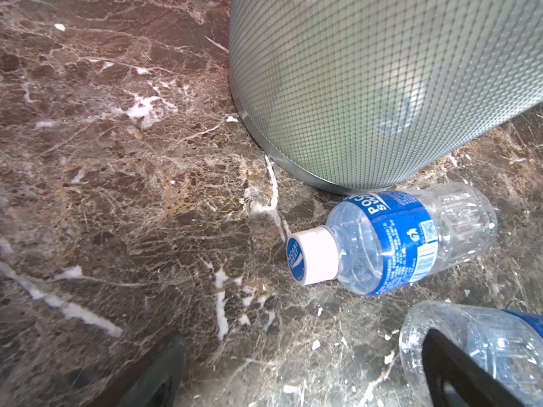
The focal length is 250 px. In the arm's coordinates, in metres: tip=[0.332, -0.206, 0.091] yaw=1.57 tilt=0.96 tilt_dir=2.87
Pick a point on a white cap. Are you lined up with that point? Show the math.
White cap: at (312, 249)
Spot straight below the gripper: (255, 337)
Gap right in the picture ~ 0.019 m
Gap up in the picture ~ 0.043 m
Picture right, in the arm's axes = (cos(yaw), sin(yaw)) = (cos(1.57), sin(1.57)) = (0.001, 1.000)
Picture up, in the arm's axes = (-sin(yaw), cos(yaw)) = (-1.000, 0.001)
Move = gap right * picture right + gap up * picture up = 0.019 * (0.001, 1.000) + 0.043 * (-1.000, 0.001) = (-0.043, 0.019) m
Target = tip + move = (0.332, -0.206) + (-0.043, 0.019) = (0.289, -0.187) m
Length of the move = sqrt((-0.043)**2 + 0.019**2) = 0.047 m
Lined up (within 0.02 m)? 0.047 >= 0.02, so no
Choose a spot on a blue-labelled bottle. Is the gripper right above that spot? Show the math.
Blue-labelled bottle: at (391, 238)
Spot straight below the gripper: (255, 337)
Gap right in the picture ~ 0.062 m
Gap up in the picture ~ 0.049 m
Picture right, in the arm's axes = (cos(yaw), sin(yaw)) = (cos(1.57), sin(1.57)) = (0.001, 1.000)
Picture up, in the arm's axes = (-sin(yaw), cos(yaw)) = (-1.000, 0.001)
Move = gap right * picture right + gap up * picture up = 0.062 * (0.001, 1.000) + 0.049 * (-1.000, 0.001) = (-0.049, 0.062) m
Target = tip + move = (0.332, -0.206) + (-0.049, 0.062) = (0.283, -0.144) m
Length of the move = sqrt((-0.049)**2 + 0.062**2) = 0.079 m
Lined up (within 0.02 m)? 0.079 >= 0.02, so no
